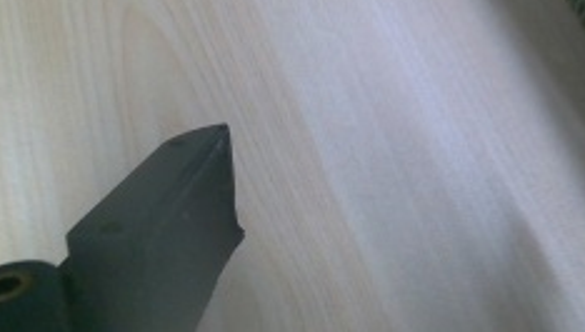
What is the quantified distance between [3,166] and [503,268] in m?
0.145

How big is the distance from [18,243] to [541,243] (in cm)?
14.3

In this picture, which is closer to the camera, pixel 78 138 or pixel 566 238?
pixel 566 238

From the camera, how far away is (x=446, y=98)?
0.502ft

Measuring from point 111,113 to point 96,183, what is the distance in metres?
0.021

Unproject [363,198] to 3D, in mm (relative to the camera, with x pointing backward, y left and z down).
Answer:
(-150, -20, 9)

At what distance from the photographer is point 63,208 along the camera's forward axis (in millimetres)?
166

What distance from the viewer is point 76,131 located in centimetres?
17.2

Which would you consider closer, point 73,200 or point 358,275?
point 358,275

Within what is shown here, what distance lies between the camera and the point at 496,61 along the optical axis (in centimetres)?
15.3

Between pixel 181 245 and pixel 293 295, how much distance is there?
0.072 metres

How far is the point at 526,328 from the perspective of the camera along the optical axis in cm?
13.3

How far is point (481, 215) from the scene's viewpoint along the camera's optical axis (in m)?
0.143

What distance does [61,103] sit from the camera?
6.92 inches

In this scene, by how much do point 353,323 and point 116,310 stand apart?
0.083m

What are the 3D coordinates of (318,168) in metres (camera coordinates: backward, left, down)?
(-0.155, -0.008, 0.001)

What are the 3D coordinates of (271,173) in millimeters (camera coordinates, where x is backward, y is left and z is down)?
(-157, 5, 2)

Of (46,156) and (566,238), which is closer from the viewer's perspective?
(566,238)

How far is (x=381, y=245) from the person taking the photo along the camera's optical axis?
146mm

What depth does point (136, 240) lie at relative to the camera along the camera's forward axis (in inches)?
2.75
